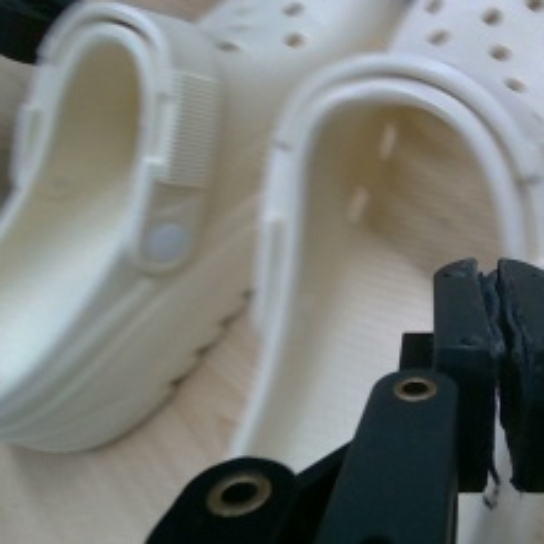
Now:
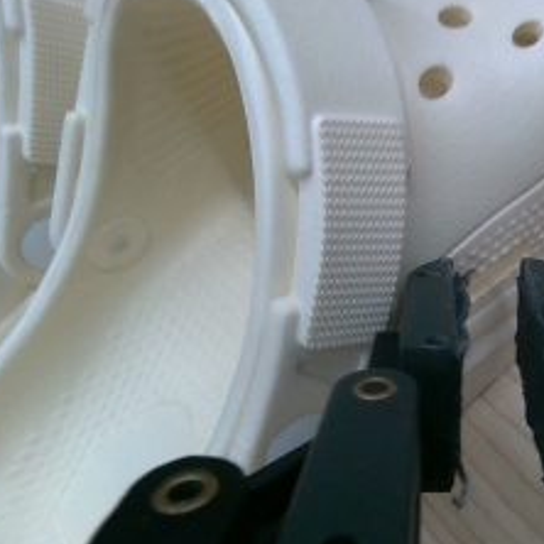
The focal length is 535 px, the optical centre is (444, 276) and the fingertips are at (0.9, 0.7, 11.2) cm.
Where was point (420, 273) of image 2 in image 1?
[445, 273]
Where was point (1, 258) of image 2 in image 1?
[132, 252]
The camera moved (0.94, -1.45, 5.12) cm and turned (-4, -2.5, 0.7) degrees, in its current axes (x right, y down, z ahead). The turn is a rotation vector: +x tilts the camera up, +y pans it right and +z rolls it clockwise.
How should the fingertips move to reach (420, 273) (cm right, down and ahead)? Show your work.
Same point in image 1: (445, 273)
Lens distortion: small
Corrected for the turn = (445, 273) rotated by (4, 2.5, -0.7) degrees = (468, 235)
Shift in x = 468 − 420 = 48 px
Pixels from centre = 468 − 444 = 24 px
Depth = (focal length × move right − pixels from centre × move ahead) ÷ shift = (535 × 0.94 − 24 × 5.12) ÷ 48 = (502.9 − 122.88) ÷ 48 = 380.02 ÷ 48 = 7.9 cm
Right of the camera = (x − centre x) × depth ÷ focal length = (420 − 444) × 7.9 ÷ 535 = -0.4 cm
Down from the camera = (y − centre y) × depth ÷ focal length = (273 − 276) × 7.9 ÷ 535 = 0.0 cm
Offset = (right, down, depth) − fingertips = (-0.4, 0.0, 7.9) − (0.9, 0.7, 11.2) = (-1.3, -0.7, -3.3) cm
If I closed now, would that point be between the fingertips? maybe
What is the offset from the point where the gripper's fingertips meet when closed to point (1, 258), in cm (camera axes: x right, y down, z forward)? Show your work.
Same point in image 1: (132, 252)
Lens distortion: small
Corrected for the turn = (132, 252) rotated by (4, 2.5, -0.7) degrees = (161, 219)
Shift in x = 161 − 1 = 160 px
Pixels from centre = 161 − 444 = -283 px
Depth = (focal length × move right − pixels from centre × move ahead) ÷ shift = (535 × 0.94 − (-283) × 5.12) ÷ 160 = (502.9 − (-1448.96)) ÷ 160 = 1951.86 ÷ 160 = 12.2 cm
Right of the camera = (x − centre x) × depth ÷ focal length = (1 − 444) × 12.2 ÷ 535 = -10.1 cm
Down from the camera = (y − centre y) × depth ÷ focal length = (258 − 276) × 12.2 ÷ 535 = -0.4 cm
Offset = (right, down, depth) − fingertips = (-10.1, -0.4, 12.2) − (0.9, 0.7, 11.2) = (-11.0, -1.1, 1.0) cm
If I closed now, would that point be between the fingertips? no
